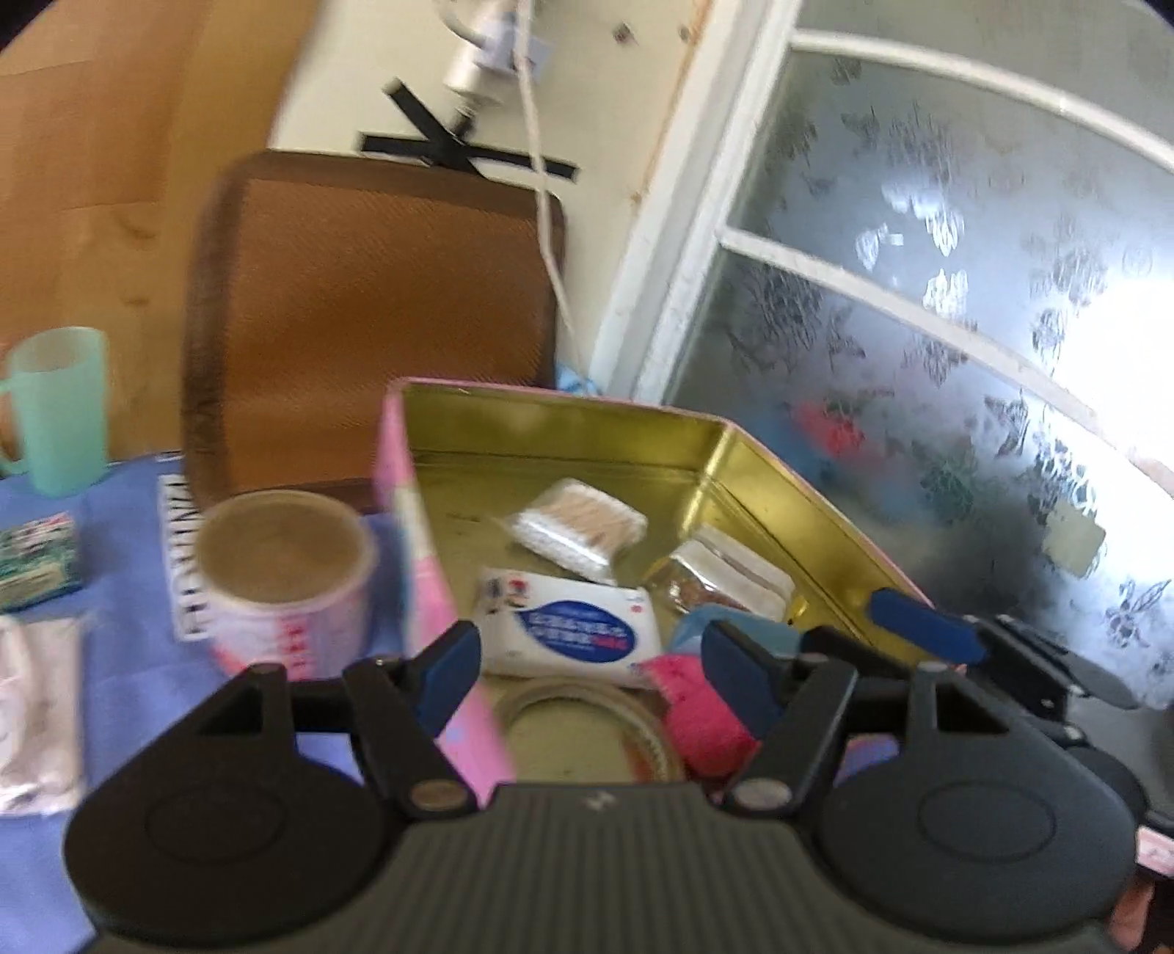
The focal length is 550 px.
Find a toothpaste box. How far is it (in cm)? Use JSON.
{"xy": [540, 624], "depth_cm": 26.0}
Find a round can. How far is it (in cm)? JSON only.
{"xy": [283, 561], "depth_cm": 19.5}
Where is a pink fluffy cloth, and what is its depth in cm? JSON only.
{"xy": [703, 726], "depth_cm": 21.8}
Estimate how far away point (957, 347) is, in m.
0.392
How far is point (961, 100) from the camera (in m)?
0.318
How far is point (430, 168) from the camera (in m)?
0.384
